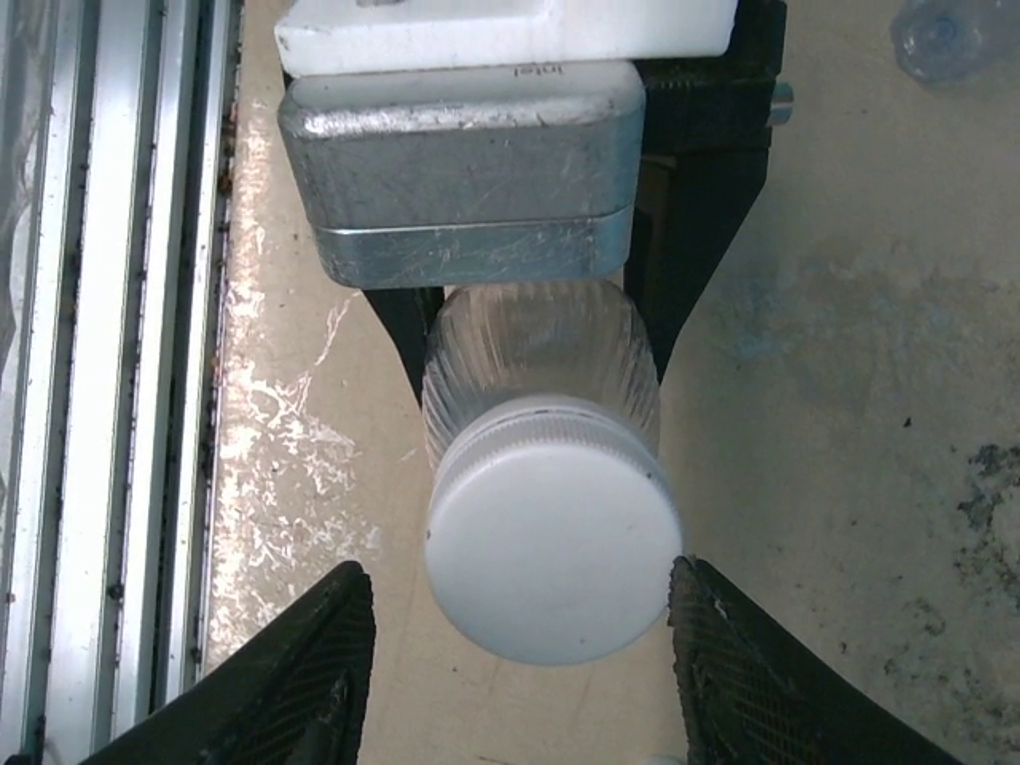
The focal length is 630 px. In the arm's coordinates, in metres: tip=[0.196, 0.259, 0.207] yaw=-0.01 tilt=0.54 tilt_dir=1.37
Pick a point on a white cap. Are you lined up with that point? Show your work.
White cap: at (550, 550)
Going straight down, the gripper lands at: (519, 591)
Offset right in the picture ≈ 0.004 m
Offset up in the picture ≈ 0.007 m
Picture right, in the arm's axes = (cos(yaw), sin(yaw)) = (cos(-0.01), sin(-0.01)) = (1.000, -0.010)
Picture up, in the arm's axes = (-sin(yaw), cos(yaw)) = (0.010, 1.000)
Move = offset right · picture right + offset up · picture up = 0.004 · (1.000, -0.010) + 0.007 · (0.010, 1.000) = (0.004, 0.007) m
Goal = tip + move = (0.196, 0.259) + (0.004, 0.007) = (0.200, 0.266) m
Length of the move = √(0.004² + 0.007²) = 0.008 m
Lined up (within 0.02 m)? 0.008 < 0.02, so yes
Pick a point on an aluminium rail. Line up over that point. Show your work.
Aluminium rail: at (96, 383)
Going straight down, the gripper lands at: (519, 591)
Offset right in the picture ≈ -0.174 m
Offset up in the picture ≈ 0.040 m
Picture right, in the arm's axes = (cos(yaw), sin(yaw)) = (cos(-0.01), sin(-0.01)) = (1.000, -0.010)
Picture up, in the arm's axes = (-sin(yaw), cos(yaw)) = (0.010, 1.000)
Move = offset right · picture right + offset up · picture up = -0.174 · (1.000, -0.010) + 0.040 · (0.010, 1.000) = (-0.174, 0.042) m
Goal = tip + move = (0.196, 0.259) + (-0.174, 0.042) = (0.022, 0.301) m
Length of the move = √((-0.174)² + 0.042²) = 0.179 m
Lined up to begin with (within 0.02 m)? 0.179 ≥ 0.02, so no
